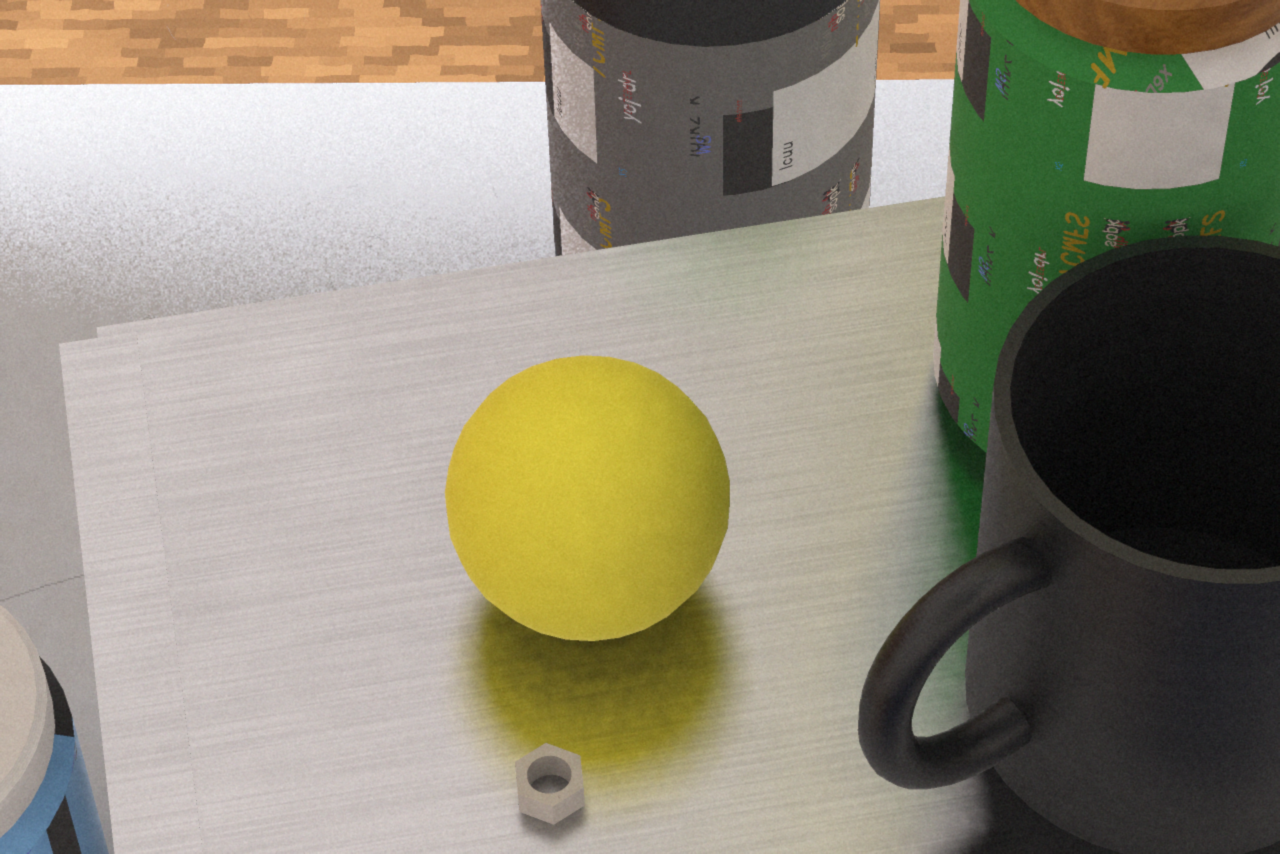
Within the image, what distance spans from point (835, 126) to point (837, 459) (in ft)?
0.589

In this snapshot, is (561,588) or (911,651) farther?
(561,588)

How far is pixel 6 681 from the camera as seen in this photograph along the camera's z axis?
2.421ft

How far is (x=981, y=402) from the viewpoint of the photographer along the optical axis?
27.48 inches

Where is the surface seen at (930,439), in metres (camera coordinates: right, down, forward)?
(0.062, 0.003, 0.718)

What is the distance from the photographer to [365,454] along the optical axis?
2.356ft

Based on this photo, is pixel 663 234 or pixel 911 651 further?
pixel 663 234

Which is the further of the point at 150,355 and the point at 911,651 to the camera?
the point at 150,355

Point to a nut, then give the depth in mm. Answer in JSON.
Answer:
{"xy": [549, 765], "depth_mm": 664}

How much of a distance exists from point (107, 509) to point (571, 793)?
12.4 cm

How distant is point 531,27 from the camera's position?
78.99 inches

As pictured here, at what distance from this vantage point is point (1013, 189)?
64.4 centimetres

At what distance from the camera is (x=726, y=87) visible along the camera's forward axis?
0.843 meters

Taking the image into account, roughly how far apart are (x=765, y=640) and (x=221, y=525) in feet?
0.383

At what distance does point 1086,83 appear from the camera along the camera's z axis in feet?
2.008

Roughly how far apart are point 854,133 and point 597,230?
0.074m

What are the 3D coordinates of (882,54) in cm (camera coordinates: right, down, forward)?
(14.2, -21.8, 198.7)

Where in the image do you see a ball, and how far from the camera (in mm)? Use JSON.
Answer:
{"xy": [587, 497], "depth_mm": 646}

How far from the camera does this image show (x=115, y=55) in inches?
78.66
